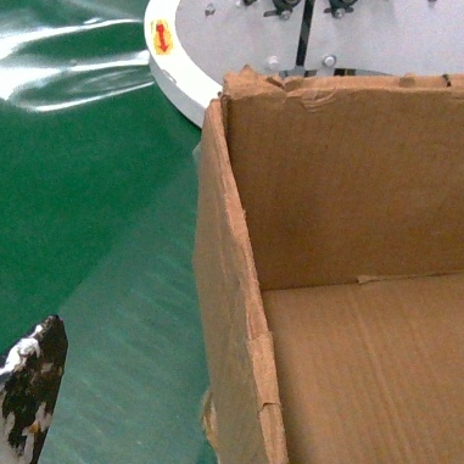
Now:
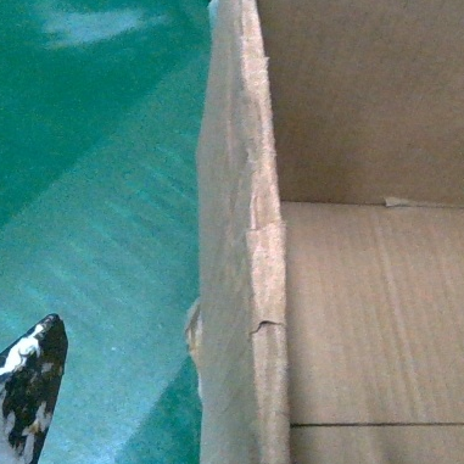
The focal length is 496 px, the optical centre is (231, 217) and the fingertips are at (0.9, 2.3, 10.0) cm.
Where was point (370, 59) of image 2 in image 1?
[323, 176]
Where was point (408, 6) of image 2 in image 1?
[344, 138]
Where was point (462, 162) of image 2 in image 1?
[414, 240]
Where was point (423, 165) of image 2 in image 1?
[382, 246]
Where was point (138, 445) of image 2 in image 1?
out of view
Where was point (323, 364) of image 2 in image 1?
[323, 432]
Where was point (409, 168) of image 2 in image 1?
[372, 251]
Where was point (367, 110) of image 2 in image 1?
[327, 212]
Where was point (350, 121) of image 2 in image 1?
[315, 222]
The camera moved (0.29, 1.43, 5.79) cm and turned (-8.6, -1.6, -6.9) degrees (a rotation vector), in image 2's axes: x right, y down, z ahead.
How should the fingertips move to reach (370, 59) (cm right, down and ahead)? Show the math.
Same point in image 1: (323, 176)
Lens distortion: small
Corrected for the turn = (323, 176) rotated by (8.6, 1.6, 6.9) degrees = (349, 112)
Parallax in y = 112 - 59 = 53 px
Pixels from centre = 112 - 217 = -105 px
Depth = (focal length * move down - pixels from centre * move ahead) / parallax = (496 * 1.43 - (-105) * 5.79) / 53 = (709.28 - (-607.95)) / 53 = 1317.23 / 53 = 24.9 cm
Right of the camera = (x - centre x) * depth / focal length = (370 - 231) * 24.9 / 496 = 7.0 cm
Down from the camera = (y - centre y) * depth / focal length = (59 - 217) * 24.9 / 496 = -7.9 cm
From the fingertips = (right, down, depth) - fingertips = (7.0, -7.9, 24.9) - (0.9, 2.3, 10.0) = (6.1, -10.2, 14.9) cm
Between the fingers? no
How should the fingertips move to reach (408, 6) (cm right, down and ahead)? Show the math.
Same point in image 1: (344, 138)
Lens distortion: small
Corrected for the turn = (344, 138) rotated by (8.6, 1.6, 6.9) degrees = (376, 74)
Parallax in y = 74 - 6 = 68 px
Pixels from centre = 74 - 217 = -143 px
Depth = (focal length * move down - pixels from centre * move ahead) / parallax = (496 * 1.43 - (-143) * 5.79) / 68 = (709.28 - (-827.97)) / 68 = 1537.25 / 68 = 22.6 cm
Right of the camera = (x - centre x) * depth / focal length = (408 - 231) * 22.6 / 496 = 8.1 cm
Down from the camera = (y - centre y) * depth / focal length = (6 - 217) * 22.6 / 496 = -9.6 cm
From the fingertips = (right, down, depth) - fingertips = (8.1, -9.6, 22.6) - (0.9, 2.3, 10.0) = (7.2, -11.9, 12.6) cm
Between the fingers? no
